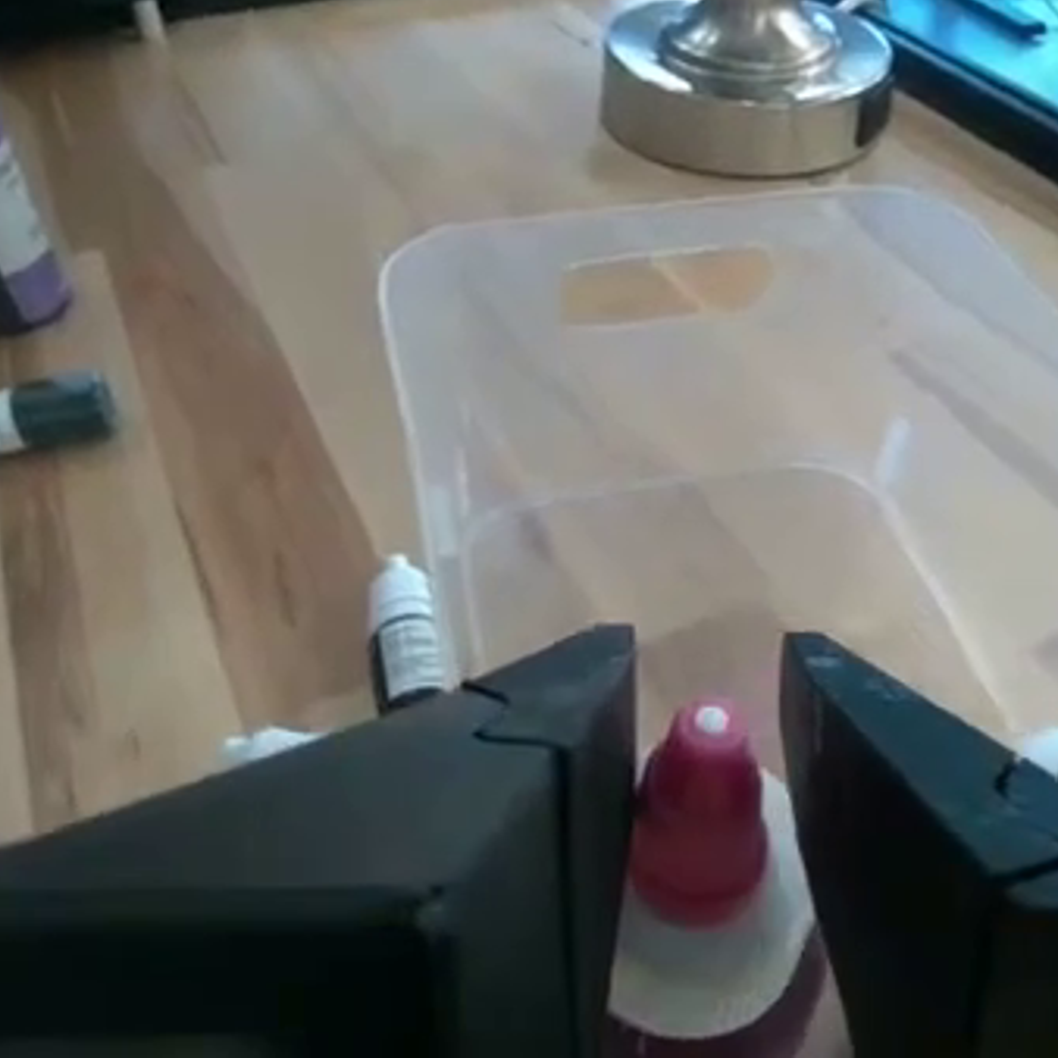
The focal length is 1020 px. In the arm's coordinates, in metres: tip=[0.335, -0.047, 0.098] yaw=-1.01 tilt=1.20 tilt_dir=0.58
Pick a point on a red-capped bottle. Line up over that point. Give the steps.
Red-capped bottle: pixel (696, 793)
Spot straight below the gripper: (701, 1050)
Offset right in the picture ~ -0.004 m
Offset up in the picture ~ -0.020 m, after correcting for the viewing angle (in raw pixels, the point is above the landing spot)
Picture right, in the arm's axes = (cos(yaw), sin(yaw)) = (cos(-1.01), sin(-1.01)) = (0.532, -0.847)
Picture up, in the arm's axes = (-sin(yaw), cos(yaw)) = (0.847, 0.532)
Move = offset right * picture right + offset up * picture up = -0.004 * (0.532, -0.847) + (-0.020) * (0.847, 0.532) = (-0.019, -0.007) m
New position = tip + move = (0.335, -0.047) + (-0.019, -0.007) = (0.316, -0.054) m
Length of the move = sqrt((-0.019)**2 + (-0.007)**2) = 0.02025 m
Lined up already (within 0.02 m)? 0.02025 >= 0.02, so no
